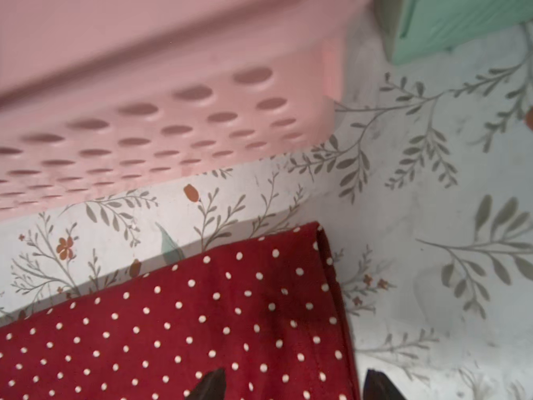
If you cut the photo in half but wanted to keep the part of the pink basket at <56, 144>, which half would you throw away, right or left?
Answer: right
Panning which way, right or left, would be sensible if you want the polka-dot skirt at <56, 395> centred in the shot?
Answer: left
